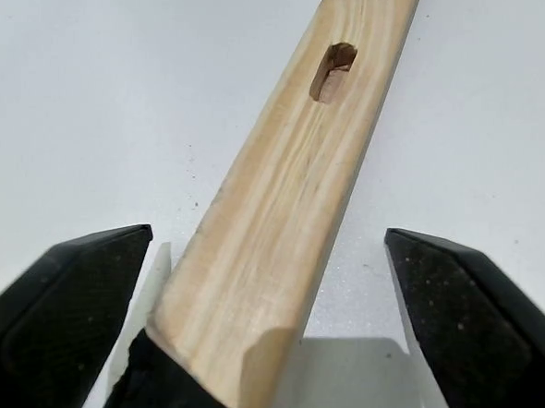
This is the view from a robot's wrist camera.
Q: Depth estimate for the loose leg at pixel (299,162), please.
A: 10.0 centimeters
Q: how far is it the spot at (354,259) to the loose leg at pixel (299,162)
A: 4.2 centimeters
Q: How far is the spot at (89,291) from where the picture was taken?
A: 6.8 centimeters
Q: distance camera the spot at (424,163)
A: 11.5 centimeters
Q: how far away is the spot at (424,163) from the spot at (89,291)
A: 12.3 centimeters
Q: For this image, determine the depth of the spot at (377,195).
A: 11.2 centimeters
